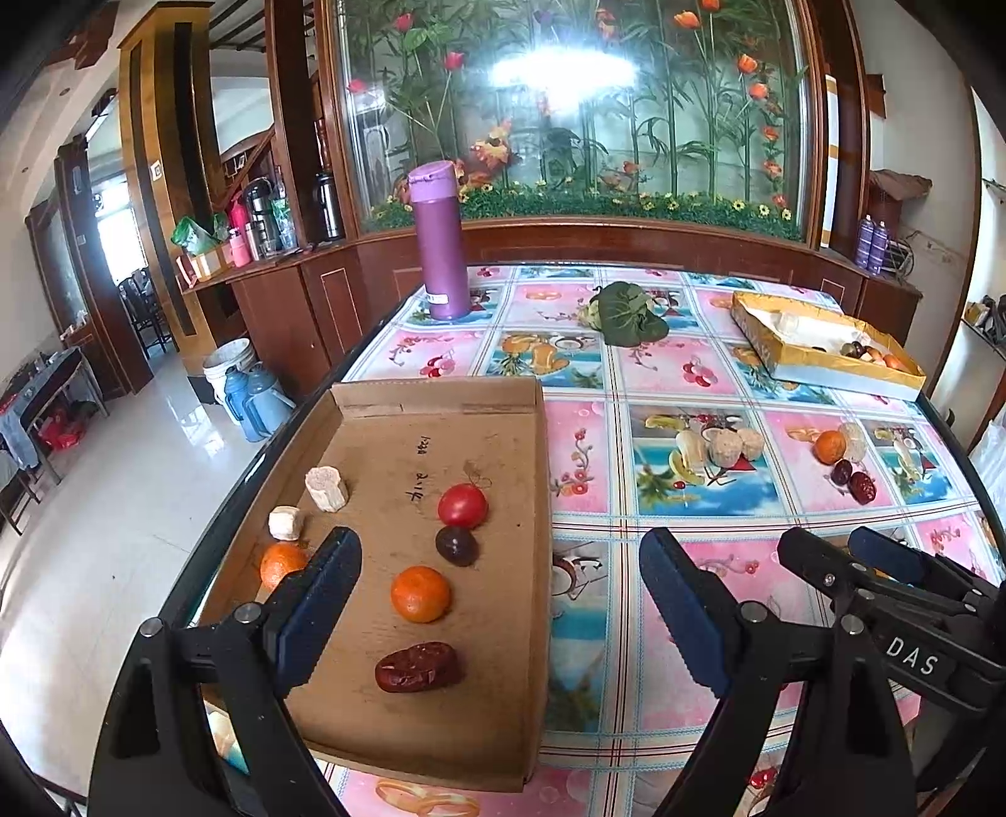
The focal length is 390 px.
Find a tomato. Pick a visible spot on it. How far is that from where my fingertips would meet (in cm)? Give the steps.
Where the fingertips would meet: pixel (500, 524), depth ≈ 13.1 cm
Tomato: pixel (463, 506), depth ≈ 24.4 cm
Forward = object depth - fingertip depth = 24.4 - 13.1 = 11.3 cm
Right of the fingertips ≈ -2.4 cm
Down from the fingertips ≈ 1.8 cm
Distance = √(forward² + right² + down²) = √(11.3² + (-2.4)² + 1.8²) = 11.7 cm
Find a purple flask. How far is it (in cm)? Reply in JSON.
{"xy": [431, 183], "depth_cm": 41.1}
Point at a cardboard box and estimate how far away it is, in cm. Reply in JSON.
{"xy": [787, 361], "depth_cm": 34.0}
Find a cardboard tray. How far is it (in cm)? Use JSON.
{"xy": [400, 440], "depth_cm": 33.4}
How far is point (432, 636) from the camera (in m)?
0.195
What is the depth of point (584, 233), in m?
1.183
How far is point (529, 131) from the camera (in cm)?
105.3
